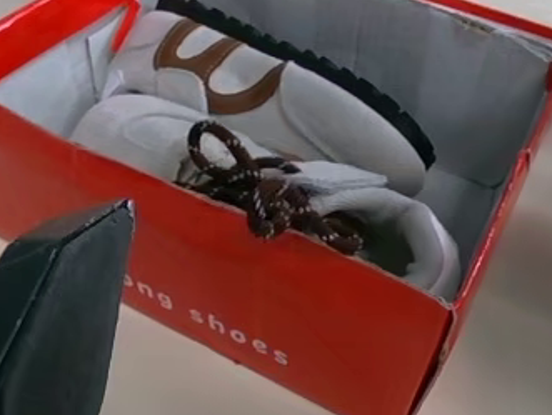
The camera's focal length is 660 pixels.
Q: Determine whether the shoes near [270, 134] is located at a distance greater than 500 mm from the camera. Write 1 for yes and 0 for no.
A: 0
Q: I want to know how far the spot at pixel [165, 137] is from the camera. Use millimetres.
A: Maybe 252 mm.
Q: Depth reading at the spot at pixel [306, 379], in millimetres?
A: The spot at pixel [306, 379] sits about 226 mm away.
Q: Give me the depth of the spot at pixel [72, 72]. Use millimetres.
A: Approximately 285 mm.
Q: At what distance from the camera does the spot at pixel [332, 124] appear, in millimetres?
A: Looks like 263 mm.
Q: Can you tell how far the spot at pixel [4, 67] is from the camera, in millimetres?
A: Its depth is about 255 mm.
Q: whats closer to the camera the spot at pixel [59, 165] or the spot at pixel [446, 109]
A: That would be the spot at pixel [59, 165].
